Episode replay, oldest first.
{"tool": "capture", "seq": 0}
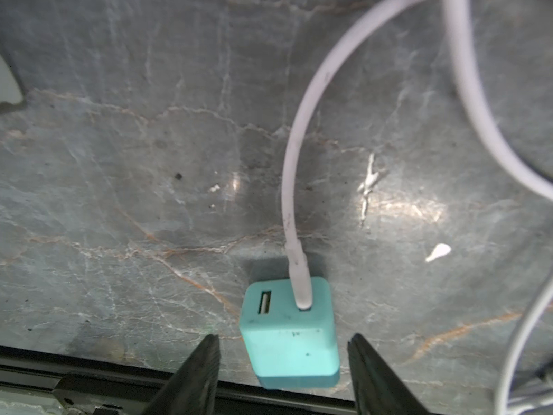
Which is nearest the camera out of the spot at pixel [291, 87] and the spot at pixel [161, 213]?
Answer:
The spot at pixel [291, 87]
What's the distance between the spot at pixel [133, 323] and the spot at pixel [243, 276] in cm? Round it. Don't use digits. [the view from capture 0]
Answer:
Nine centimetres
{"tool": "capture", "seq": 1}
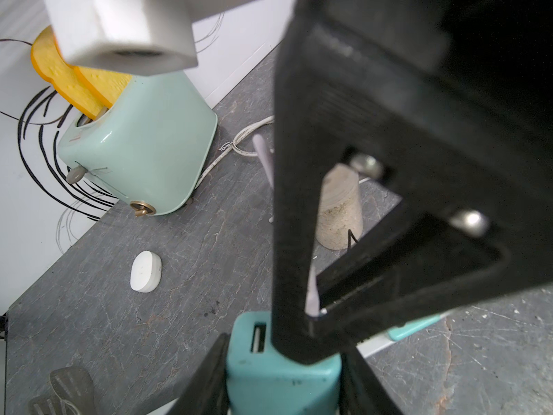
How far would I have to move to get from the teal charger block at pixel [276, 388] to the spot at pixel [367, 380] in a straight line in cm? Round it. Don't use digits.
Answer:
Three centimetres
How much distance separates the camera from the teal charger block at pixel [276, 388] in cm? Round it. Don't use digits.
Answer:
Seven centimetres
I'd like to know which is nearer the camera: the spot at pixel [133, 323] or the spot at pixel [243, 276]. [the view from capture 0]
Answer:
The spot at pixel [243, 276]
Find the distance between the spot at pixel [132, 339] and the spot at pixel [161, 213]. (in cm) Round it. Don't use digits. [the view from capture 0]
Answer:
Eleven centimetres
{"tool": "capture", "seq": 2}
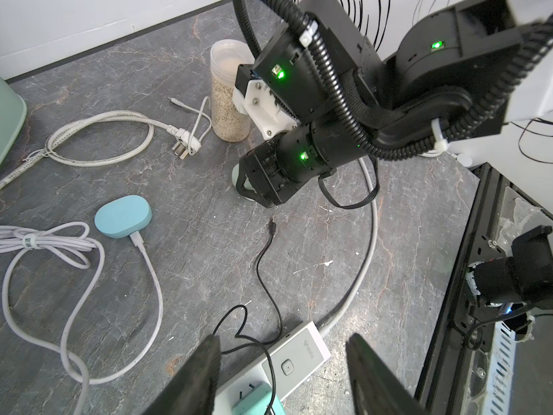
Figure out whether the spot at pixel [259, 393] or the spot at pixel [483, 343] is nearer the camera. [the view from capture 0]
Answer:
The spot at pixel [483, 343]
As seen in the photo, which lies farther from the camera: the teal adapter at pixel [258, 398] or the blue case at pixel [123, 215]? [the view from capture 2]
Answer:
The blue case
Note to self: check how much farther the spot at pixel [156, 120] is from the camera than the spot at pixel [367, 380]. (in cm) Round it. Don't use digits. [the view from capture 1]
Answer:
Twenty-nine centimetres
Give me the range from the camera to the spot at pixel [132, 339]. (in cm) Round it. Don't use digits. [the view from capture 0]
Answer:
Sixteen centimetres
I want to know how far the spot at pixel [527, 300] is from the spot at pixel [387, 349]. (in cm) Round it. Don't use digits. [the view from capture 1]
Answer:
Thirteen centimetres
